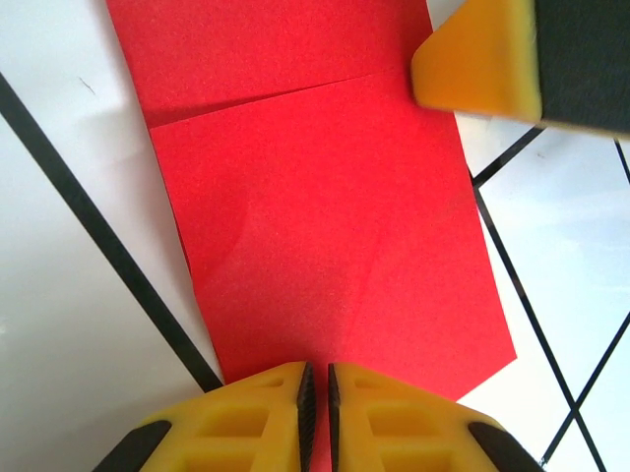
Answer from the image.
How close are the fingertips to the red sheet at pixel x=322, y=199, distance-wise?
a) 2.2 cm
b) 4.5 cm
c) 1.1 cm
b) 4.5 cm
